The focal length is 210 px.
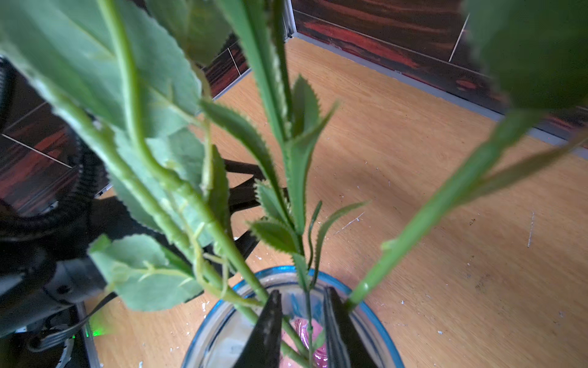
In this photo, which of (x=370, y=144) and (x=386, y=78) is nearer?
(x=370, y=144)

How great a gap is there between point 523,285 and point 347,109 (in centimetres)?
36.3

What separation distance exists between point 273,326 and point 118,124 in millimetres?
78

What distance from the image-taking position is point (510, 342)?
23.3 cm

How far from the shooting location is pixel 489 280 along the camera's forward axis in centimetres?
26.2

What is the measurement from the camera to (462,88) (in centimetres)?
38.9

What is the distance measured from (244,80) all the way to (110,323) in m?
0.54

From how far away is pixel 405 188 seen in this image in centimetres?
33.5

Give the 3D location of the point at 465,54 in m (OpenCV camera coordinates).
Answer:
(0.289, -0.204, 0.352)

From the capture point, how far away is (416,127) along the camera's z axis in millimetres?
382

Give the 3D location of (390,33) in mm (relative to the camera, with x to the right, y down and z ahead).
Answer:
(192, -283, 420)

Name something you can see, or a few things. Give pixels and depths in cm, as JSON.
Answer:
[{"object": "thin green stem", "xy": [307, 306], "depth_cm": 12.4}]

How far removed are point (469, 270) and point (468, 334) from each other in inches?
2.76

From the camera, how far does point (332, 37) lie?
0.53 m

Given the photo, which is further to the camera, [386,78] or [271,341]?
[386,78]

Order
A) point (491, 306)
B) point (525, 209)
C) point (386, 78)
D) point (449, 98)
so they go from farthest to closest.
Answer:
point (386, 78)
point (449, 98)
point (525, 209)
point (491, 306)

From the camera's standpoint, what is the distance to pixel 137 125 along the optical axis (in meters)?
0.06

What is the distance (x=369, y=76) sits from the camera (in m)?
0.47
